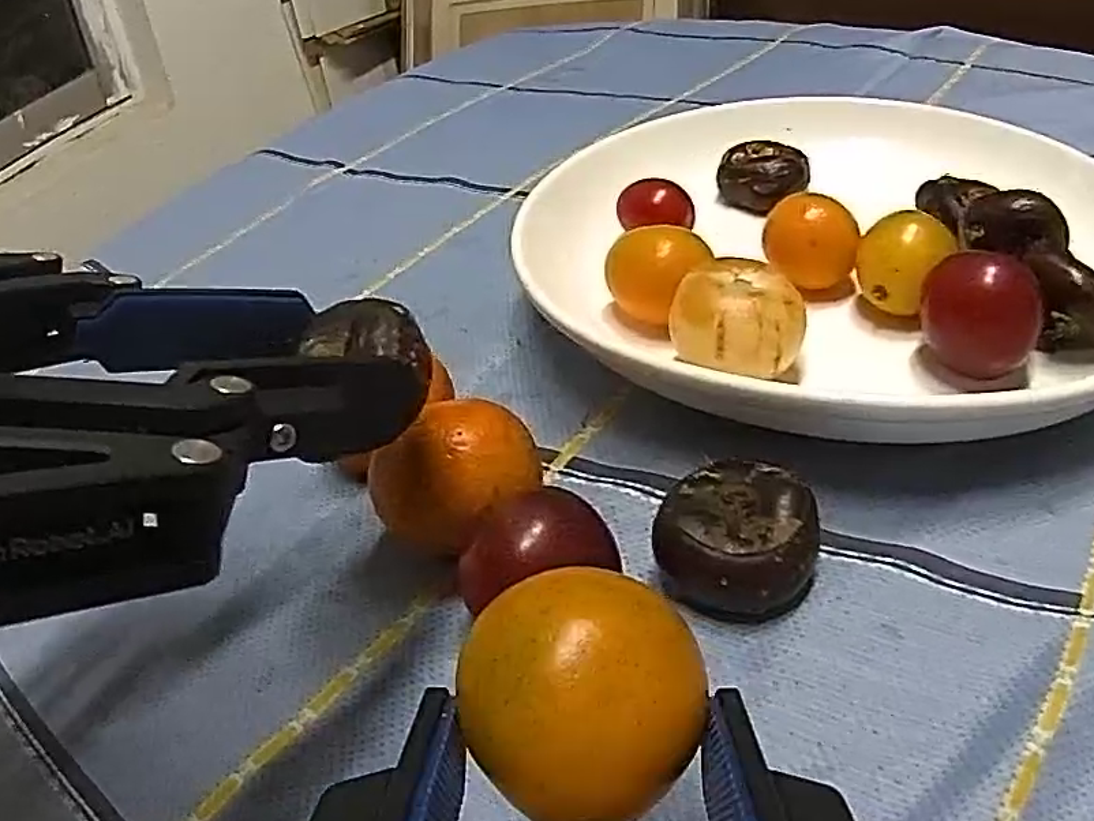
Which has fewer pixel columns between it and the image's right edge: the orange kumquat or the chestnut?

the orange kumquat

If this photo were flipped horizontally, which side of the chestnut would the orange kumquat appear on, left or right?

left

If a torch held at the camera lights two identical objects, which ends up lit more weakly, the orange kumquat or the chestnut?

the chestnut

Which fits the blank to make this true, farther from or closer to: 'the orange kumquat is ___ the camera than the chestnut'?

closer to

